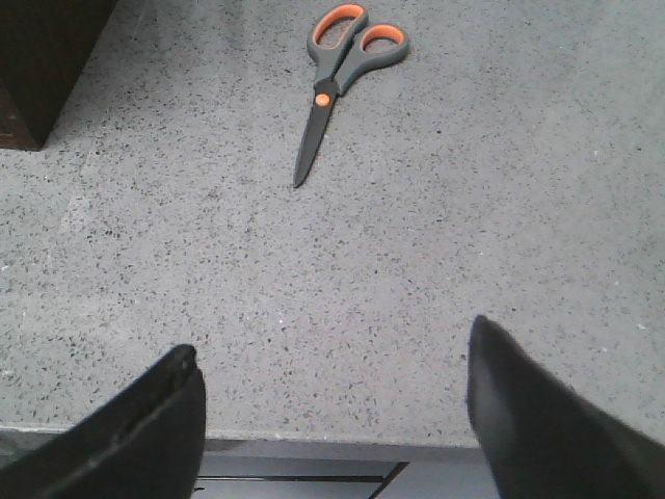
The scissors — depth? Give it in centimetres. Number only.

39.7

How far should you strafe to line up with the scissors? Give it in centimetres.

right 0.7

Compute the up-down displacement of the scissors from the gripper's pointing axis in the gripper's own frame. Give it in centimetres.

up 5.9

